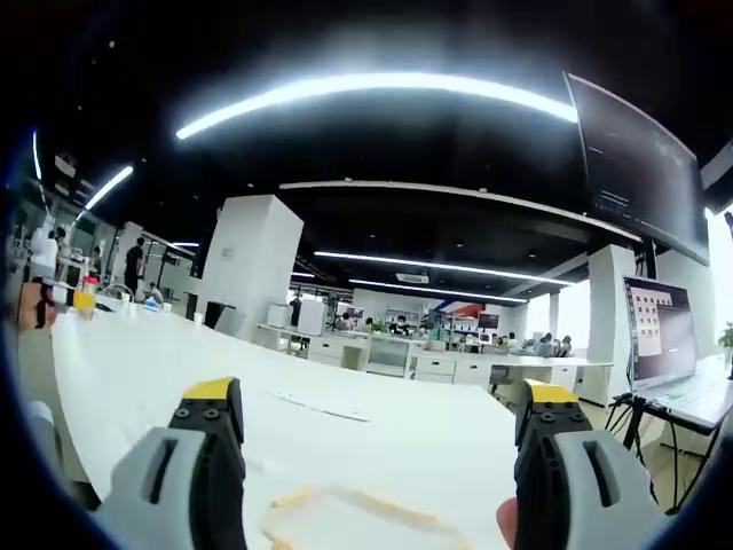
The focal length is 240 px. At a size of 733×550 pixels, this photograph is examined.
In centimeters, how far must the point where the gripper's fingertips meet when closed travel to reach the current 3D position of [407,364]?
226.6

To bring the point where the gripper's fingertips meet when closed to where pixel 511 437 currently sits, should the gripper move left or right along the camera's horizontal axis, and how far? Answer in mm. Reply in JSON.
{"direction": "right", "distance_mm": 314}

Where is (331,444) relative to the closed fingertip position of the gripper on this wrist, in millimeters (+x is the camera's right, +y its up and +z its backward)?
(-103, -261, -253)

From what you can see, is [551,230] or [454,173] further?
[551,230]

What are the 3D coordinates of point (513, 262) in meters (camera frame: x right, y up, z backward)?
(2.857, 0.348, -4.577)

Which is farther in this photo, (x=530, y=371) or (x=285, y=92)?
(x=530, y=371)

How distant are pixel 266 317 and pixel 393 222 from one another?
98.99 inches

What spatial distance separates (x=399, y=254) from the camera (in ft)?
17.105

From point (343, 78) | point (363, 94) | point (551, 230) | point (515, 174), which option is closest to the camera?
point (343, 78)

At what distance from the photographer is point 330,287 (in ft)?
17.406

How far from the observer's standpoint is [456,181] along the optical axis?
8.848ft

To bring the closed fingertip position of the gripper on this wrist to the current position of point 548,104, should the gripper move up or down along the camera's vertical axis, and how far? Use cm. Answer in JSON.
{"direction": "up", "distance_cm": 133.5}

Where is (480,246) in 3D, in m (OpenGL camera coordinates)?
(1.882, 0.603, -4.202)

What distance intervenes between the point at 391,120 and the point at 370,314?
4153 millimetres

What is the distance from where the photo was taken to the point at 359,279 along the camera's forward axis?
5.298 meters

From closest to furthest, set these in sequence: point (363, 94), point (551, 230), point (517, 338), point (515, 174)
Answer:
point (363, 94)
point (515, 174)
point (551, 230)
point (517, 338)

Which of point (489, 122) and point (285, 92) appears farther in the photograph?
point (489, 122)

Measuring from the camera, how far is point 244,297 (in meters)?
2.847

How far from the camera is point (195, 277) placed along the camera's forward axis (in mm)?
3182

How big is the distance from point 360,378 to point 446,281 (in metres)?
4.738

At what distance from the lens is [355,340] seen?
2967 millimetres

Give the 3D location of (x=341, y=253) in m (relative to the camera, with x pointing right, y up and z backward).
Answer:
(-0.861, 0.591, -5.539)

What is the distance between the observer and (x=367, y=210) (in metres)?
3.661

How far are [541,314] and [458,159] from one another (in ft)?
16.070

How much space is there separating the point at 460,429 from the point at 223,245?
378.3cm

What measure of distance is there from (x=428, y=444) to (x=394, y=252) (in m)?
4.759

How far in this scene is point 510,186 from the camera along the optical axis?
251.3 centimetres
